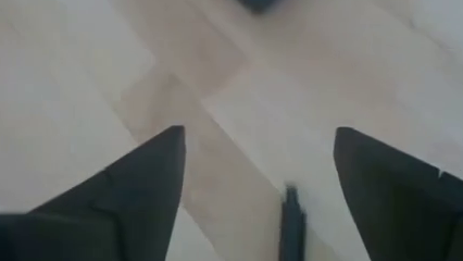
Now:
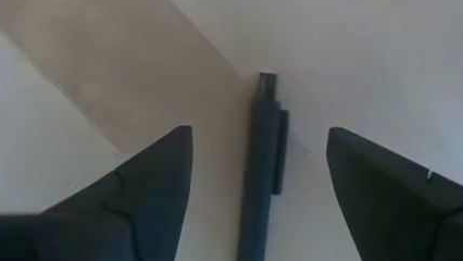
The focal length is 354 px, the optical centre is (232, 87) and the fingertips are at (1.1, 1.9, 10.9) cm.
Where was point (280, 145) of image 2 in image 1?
[302, 228]
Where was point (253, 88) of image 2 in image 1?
[284, 197]
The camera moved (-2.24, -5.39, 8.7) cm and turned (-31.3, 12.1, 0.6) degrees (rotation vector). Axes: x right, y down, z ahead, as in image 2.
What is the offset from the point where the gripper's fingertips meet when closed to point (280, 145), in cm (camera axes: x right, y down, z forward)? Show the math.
Match in image 1: (302, 228)
Lens distortion: small
Without the rotation = (302, 228) rotated by (31.3, -12.1, -0.6) degrees = (223, 26)
Shift in y = 26 - 145 = -119 px
Pixels from centre = 26 - 87 = -61 px
Depth = (focal length · move down - pixels from centre · move ahead) / shift = (354 · (-5.39) - (-61) · 8.7) / (-119) = (-1908.06 - (-530.7)) / (-119) = -1377.36 / (-119) = 11.6 cm
Right of the camera = (x - centre x) · depth / focal length = (280 - 232) · 11.6 / 354 = 1.6 cm
Down from the camera = (y - centre y) · depth / focal length = (145 - 87) · 11.6 / 354 = 1.9 cm
From the fingertips = (right, down, depth) - fingertips = (1.6, 1.9, 11.6) - (1.1, 1.9, 10.9) = (0.5, 0.0, 0.7) cm
Between the fingers? maybe
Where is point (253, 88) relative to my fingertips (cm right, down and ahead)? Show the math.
Match in image 1: (284, 197)
Lens distortion: small
Without the rotation = (284, 197) rotated by (31.3, -12.1, -0.6) degrees = (207, -2)
Shift in y = -2 - 88 = -90 px
Pixels from centre = -2 - 87 = -89 px
Depth = (focal length · move down - pixels from centre · move ahead) / shift = (354 · (-5.39) - (-89) · 8.7) / (-90) = (-1908.06 - (-774.3)) / (-90) = -1133.76 / (-90) = 12.6 cm
Right of the camera = (x - centre x) · depth / focal length = (253 - 232) · 12.6 / 354 = 0.7 cm
Down from the camera = (y - centre y) · depth / focal length = (88 - 87) · 12.6 / 354 = 0.0 cm
From the fingertips = (right, down, depth) - fingertips = (0.7, 0.0, 12.6) - (1.1, 1.9, 10.9) = (-0.4, -1.9, 1.7) cm
Between the fingers? no
